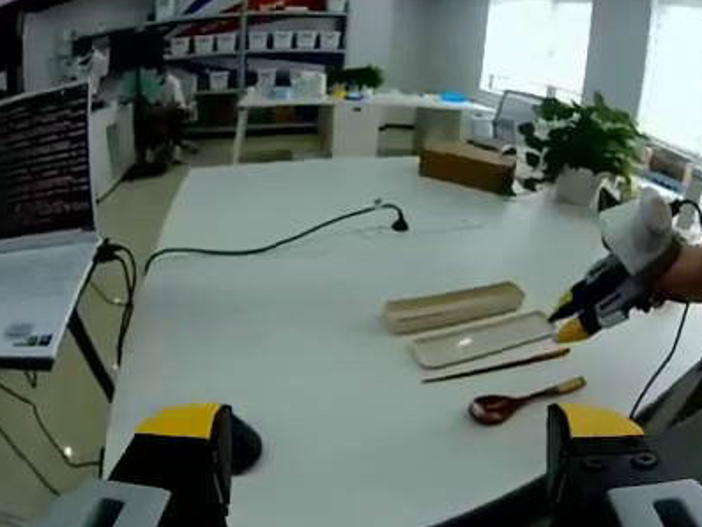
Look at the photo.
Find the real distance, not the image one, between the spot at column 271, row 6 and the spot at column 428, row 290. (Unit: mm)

6379 millimeters

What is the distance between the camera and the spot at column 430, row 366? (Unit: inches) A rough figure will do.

18 inches

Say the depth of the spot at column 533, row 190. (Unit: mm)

1101 millimeters

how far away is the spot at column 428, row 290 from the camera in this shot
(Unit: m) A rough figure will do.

0.62 meters

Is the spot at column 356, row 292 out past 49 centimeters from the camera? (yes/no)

yes

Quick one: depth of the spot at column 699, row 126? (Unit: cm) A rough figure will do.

166 centimeters

